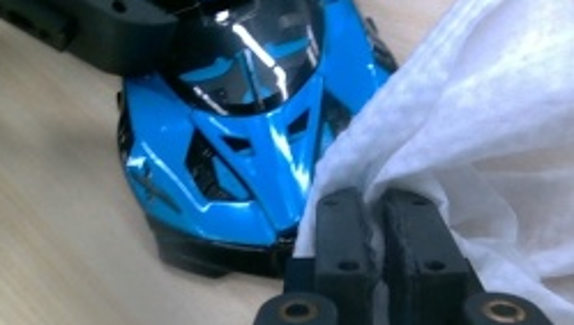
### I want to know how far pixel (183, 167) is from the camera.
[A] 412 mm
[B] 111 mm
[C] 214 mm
B

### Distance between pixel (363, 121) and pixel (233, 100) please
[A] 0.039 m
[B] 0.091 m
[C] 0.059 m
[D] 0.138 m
A

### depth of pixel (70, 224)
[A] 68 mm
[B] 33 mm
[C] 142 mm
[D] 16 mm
C

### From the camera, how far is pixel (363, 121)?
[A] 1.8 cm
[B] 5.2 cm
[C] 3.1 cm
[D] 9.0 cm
D

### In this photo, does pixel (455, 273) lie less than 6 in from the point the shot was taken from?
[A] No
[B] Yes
B

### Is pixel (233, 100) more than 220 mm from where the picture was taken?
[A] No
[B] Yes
A

